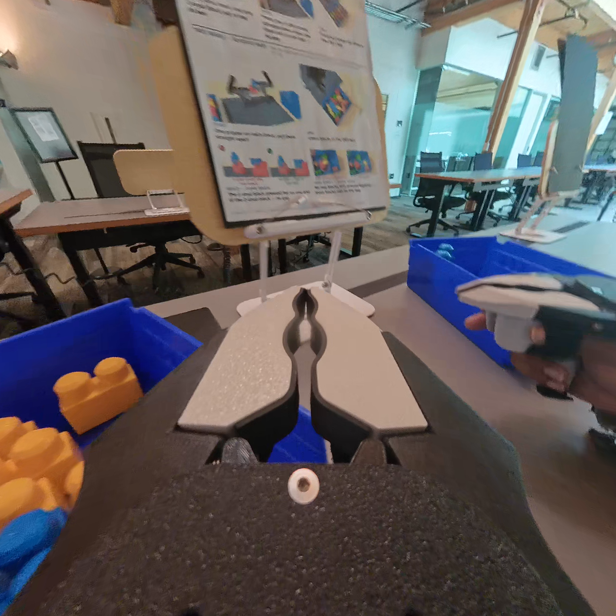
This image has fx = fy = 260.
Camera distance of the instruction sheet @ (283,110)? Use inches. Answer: Around 13.6 inches.
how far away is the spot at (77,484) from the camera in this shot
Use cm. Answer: Around 17.6 centimetres.
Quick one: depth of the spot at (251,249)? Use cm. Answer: Around 299.1 centimetres.
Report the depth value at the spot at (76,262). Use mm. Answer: Around 1500 millimetres.
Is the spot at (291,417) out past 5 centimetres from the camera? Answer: Yep.
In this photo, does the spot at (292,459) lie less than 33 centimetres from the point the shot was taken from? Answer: Yep.
